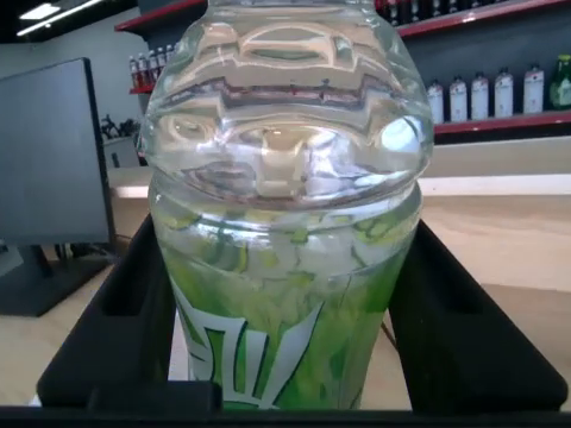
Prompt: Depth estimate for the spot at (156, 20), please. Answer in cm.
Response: around 209.5 centimetres

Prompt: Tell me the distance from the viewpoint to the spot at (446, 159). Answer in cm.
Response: around 46.8 centimetres

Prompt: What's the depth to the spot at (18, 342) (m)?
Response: around 0.546 metres

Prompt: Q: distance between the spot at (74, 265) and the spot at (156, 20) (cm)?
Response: around 181.0 centimetres

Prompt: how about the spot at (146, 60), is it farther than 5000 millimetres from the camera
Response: no

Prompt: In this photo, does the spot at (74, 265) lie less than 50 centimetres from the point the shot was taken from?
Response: no

